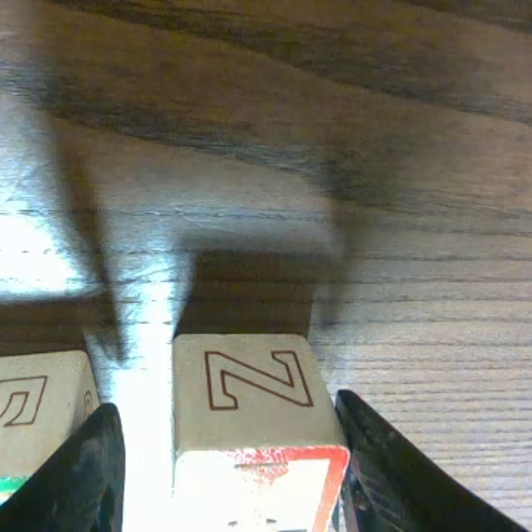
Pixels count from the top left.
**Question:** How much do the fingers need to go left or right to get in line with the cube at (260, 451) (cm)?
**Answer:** 0.8cm right

